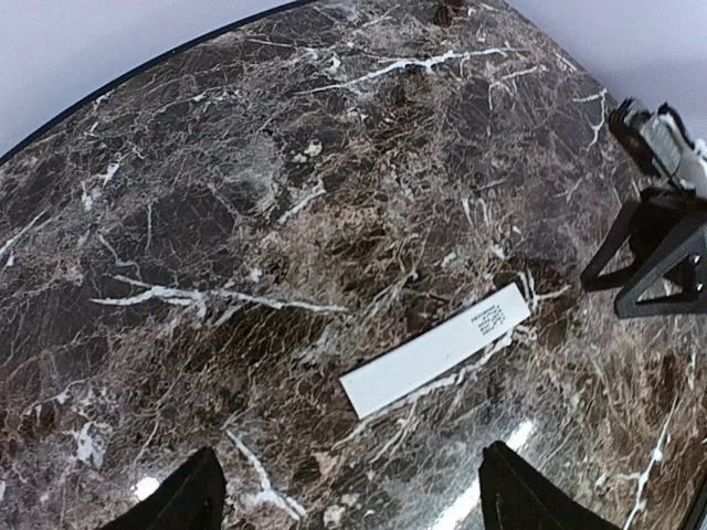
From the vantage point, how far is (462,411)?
0.768 ft

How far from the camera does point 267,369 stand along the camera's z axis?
0.727 feet

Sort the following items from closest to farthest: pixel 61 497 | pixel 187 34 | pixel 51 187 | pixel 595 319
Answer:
pixel 61 497, pixel 51 187, pixel 595 319, pixel 187 34

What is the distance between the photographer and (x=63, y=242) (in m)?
0.220

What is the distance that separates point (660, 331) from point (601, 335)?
10.3 centimetres

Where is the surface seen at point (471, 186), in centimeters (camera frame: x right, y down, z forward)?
(10.5, -6.7, 29.8)

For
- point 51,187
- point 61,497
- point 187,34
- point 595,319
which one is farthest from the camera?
point 187,34

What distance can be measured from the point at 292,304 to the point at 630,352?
306 millimetres

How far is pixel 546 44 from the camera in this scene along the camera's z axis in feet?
1.399

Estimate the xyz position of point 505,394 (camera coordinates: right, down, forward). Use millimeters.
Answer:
(115, 91, 243)

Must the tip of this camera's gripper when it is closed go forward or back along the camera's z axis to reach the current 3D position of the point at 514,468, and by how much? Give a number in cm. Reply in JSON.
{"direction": "back", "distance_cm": 1.9}

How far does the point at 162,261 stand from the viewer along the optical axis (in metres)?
0.231

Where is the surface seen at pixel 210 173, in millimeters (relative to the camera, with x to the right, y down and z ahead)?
(-97, -67, 259)

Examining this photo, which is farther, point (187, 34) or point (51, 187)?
point (187, 34)

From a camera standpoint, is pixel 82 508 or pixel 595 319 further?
pixel 595 319

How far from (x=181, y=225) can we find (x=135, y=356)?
0.303 ft

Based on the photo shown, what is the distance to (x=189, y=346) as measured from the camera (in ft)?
0.712

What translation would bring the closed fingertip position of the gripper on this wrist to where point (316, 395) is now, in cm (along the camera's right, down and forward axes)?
(-1.9, 2.5, 12.9)

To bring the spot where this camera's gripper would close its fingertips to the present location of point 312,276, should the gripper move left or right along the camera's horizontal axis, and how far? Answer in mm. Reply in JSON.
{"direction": "left", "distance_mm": 23}

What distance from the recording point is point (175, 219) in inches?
9.55

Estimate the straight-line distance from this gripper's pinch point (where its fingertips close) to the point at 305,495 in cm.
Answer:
13.8

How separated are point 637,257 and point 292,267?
26.2 centimetres

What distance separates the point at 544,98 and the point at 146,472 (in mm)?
511

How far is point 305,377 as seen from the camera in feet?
0.737

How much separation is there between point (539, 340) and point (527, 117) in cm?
23.6

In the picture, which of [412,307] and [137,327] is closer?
[137,327]

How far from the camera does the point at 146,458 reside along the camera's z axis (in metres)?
0.188
